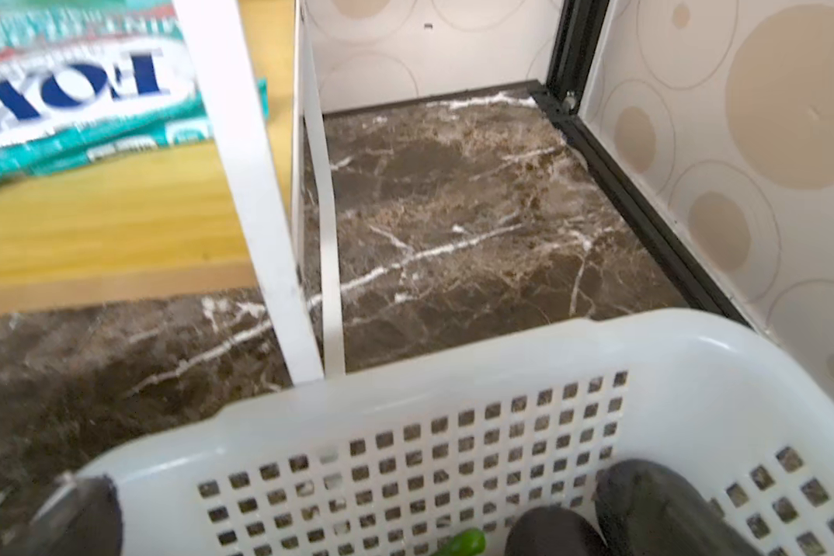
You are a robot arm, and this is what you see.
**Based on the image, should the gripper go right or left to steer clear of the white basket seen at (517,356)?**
left

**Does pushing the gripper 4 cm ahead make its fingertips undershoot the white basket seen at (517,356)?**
Yep

